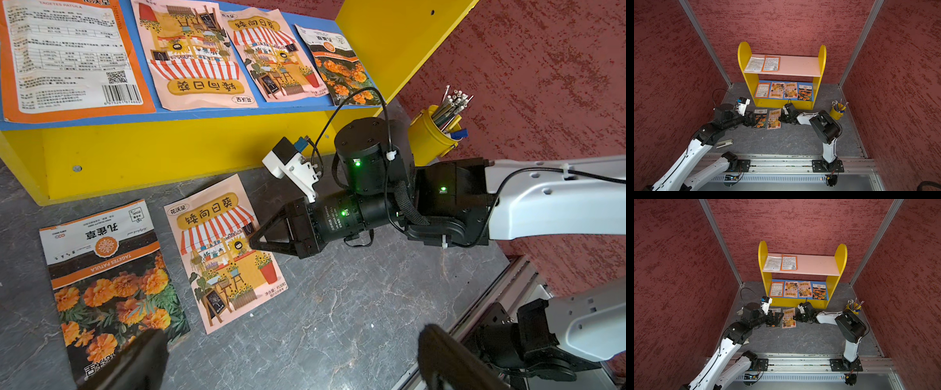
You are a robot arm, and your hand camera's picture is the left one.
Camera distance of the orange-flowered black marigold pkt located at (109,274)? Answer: 294 mm
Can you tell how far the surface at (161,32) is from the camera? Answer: 306 mm
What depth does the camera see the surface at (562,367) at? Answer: 383 mm
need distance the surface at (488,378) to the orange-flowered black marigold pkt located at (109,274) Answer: 364 mm
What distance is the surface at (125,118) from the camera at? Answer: 242 mm
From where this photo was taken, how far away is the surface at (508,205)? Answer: 250 mm
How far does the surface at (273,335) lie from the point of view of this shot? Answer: 353 mm
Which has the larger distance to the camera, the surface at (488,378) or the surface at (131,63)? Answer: The surface at (131,63)
